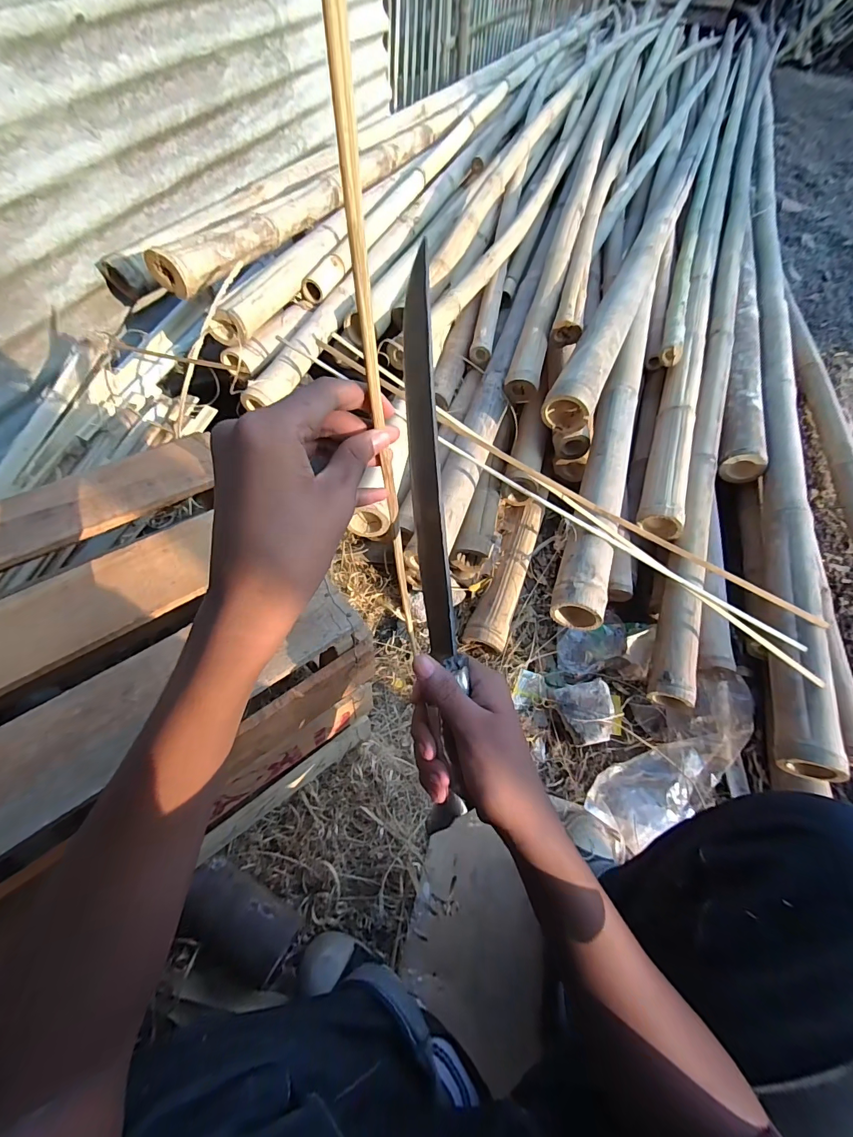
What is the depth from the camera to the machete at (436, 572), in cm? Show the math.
Edges: (420, 242), (451, 824)
True size across the line of sight ≈ 41.3 cm
Size in the image = √((451 - 420)² + (824 - 242)²) = 583 px
Focal length ≈ 400 px
Distance = focal length × true size / size in the image = 400 × 41.3 / 583 = 28.3 cm
